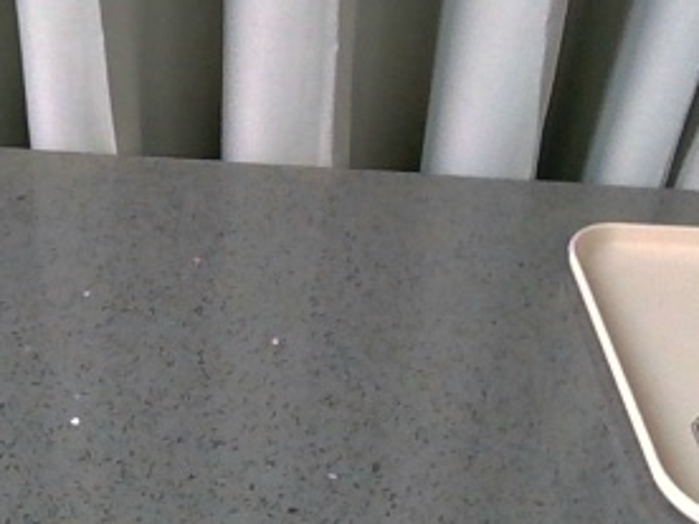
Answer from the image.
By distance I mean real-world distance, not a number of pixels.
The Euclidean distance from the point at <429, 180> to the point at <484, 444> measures 239 mm.
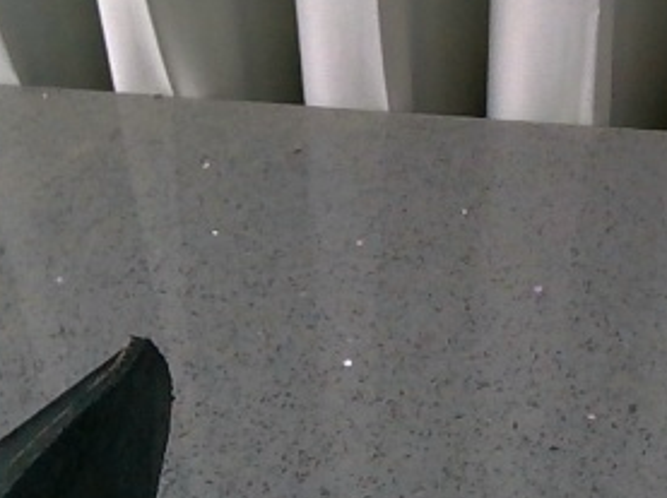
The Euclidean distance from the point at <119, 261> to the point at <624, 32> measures 348 mm.
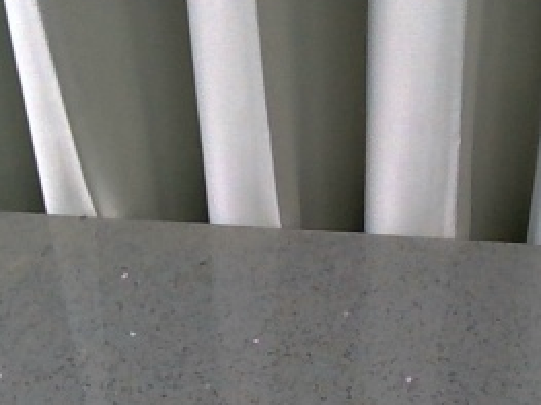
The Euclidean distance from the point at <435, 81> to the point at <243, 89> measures 140 mm.
